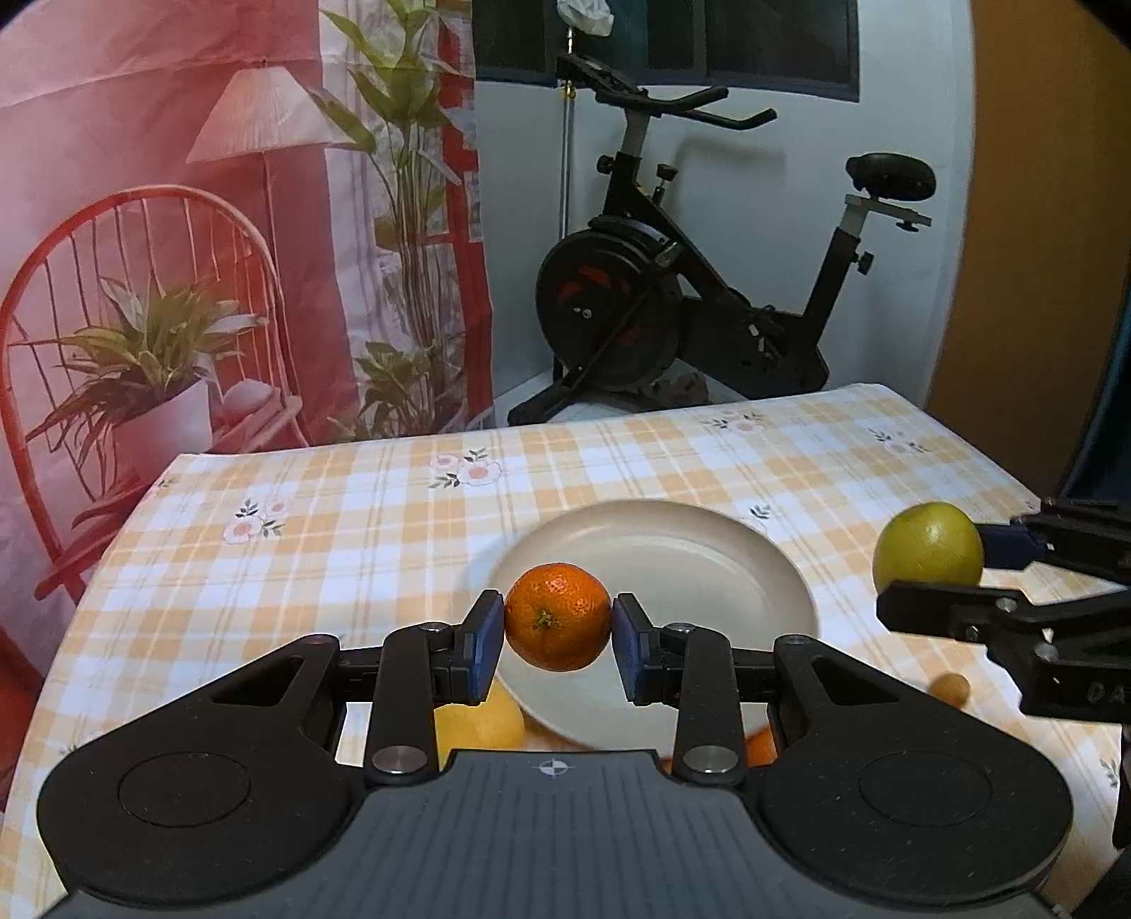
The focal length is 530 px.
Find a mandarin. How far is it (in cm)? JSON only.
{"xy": [557, 616], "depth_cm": 14.8}
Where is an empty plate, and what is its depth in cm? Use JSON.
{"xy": [743, 559], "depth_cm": 33.7}
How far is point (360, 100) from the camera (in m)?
0.598
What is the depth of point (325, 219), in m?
0.636
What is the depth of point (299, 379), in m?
0.690
